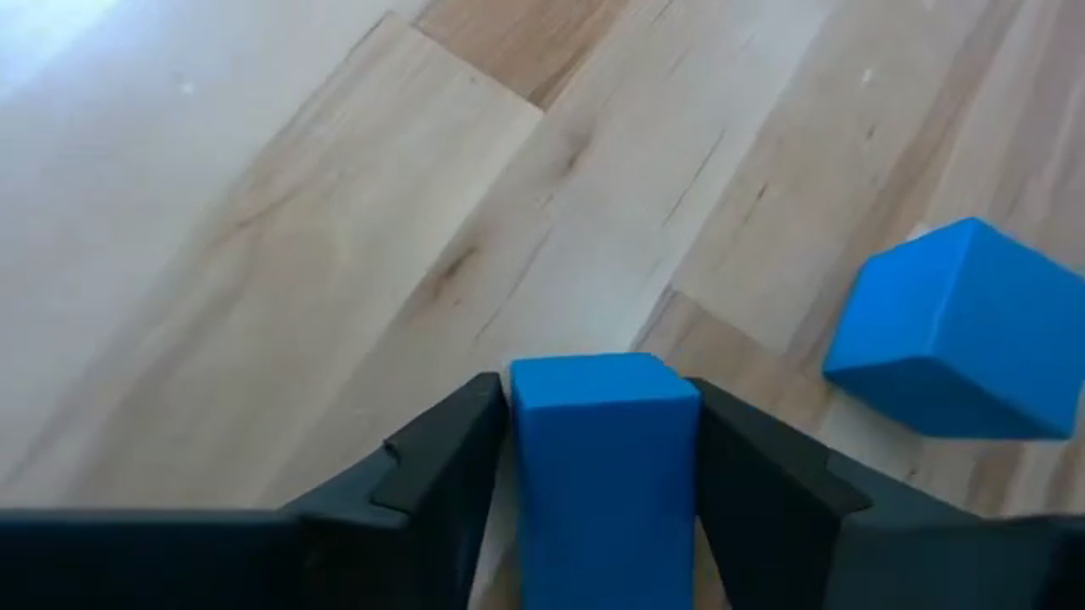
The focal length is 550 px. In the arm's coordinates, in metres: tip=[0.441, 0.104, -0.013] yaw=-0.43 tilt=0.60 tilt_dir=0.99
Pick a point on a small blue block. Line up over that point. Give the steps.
Small blue block: at (604, 449)
Spot straight below the gripper: (596, 405)
Offset right in the image: about -0.003 m
Offset up in the image: about -0.008 m
Image right, in the arm's axes = (cos(yaw), sin(yaw)) = (cos(-0.43), sin(-0.43)) = (0.909, -0.417)
Image up, in the arm's axes = (-sin(yaw), cos(yaw)) = (0.417, 0.909)
Move = offset right * image right + offset up * image up = -0.003 * (0.909, -0.417) + (-0.008) * (0.417, 0.909) = (-0.006, -0.006) m
Goal = tip + move = (0.441, 0.104) + (-0.006, -0.006) = (0.435, 0.098) m
Length of the move = sqrt((-0.006)^2 + (-0.006)^2) = 0.008 m
Lined up before the move (within 0.02 m)? 0.008 < 0.02, so yes
